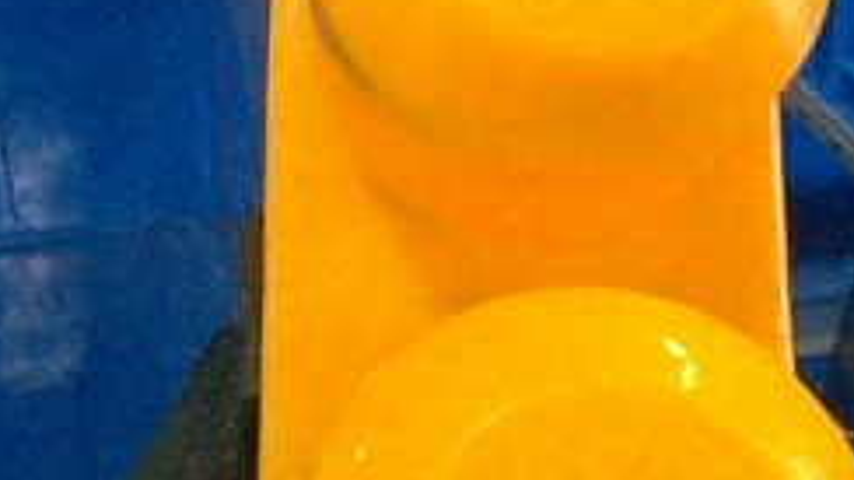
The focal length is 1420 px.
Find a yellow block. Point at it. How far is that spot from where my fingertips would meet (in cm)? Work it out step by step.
Where the fingertips would meet: at (475, 386), depth ~ 10.0 cm
Yellow block: at (551, 352), depth ~ 6.7 cm
Ahead = object depth - fingertip depth = 6.7 - 10.0 = -3.3 cm
Right of the fingertips ~ 0.1 cm
Down from the fingertips ~ -0.9 cm
Total distance = sqrt(ahead**2 + right**2 + down**2) = sqrt((-3.3)**2 + 0.1**2 + (-0.9)**2) = 3.4 cm
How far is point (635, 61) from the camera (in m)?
0.065
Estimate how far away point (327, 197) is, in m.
0.078
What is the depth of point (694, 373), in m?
0.064
